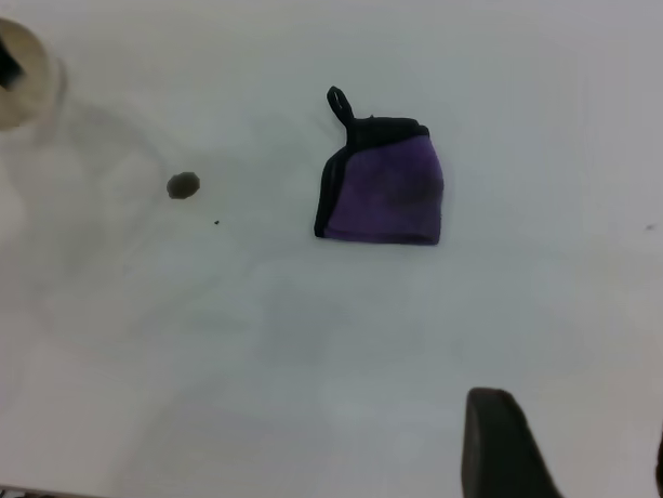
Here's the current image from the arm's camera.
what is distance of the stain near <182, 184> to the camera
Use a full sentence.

The estimated depth of the stain near <182, 184> from the camera is 24.3 in.

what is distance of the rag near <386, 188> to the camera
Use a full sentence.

The estimated depth of the rag near <386, 188> from the camera is 22.4 in.

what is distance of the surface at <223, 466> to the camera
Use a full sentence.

The estimated depth of the surface at <223, 466> from the camera is 18.6 in.

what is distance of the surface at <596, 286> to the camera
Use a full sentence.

The estimated depth of the surface at <596, 286> from the camera is 20.6 in.

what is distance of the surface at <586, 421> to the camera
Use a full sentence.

The estimated depth of the surface at <586, 421> from the camera is 18.4 in.

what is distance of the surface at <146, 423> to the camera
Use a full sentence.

The estimated depth of the surface at <146, 423> from the camera is 19.5 in.

